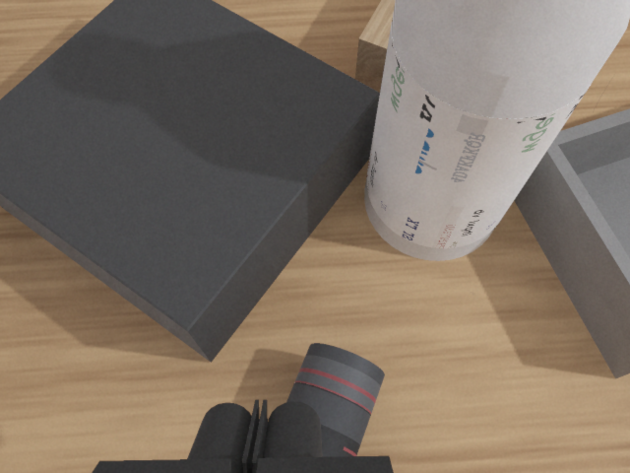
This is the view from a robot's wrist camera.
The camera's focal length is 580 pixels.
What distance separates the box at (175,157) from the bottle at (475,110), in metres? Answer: 0.123 metres
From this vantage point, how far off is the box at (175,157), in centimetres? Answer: 23.6 centimetres
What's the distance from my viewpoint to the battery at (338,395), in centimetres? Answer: 21.6 centimetres
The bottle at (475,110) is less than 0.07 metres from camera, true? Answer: No
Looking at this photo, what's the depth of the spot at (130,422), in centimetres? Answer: 24.4 centimetres
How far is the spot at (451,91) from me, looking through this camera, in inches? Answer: 6.6 inches
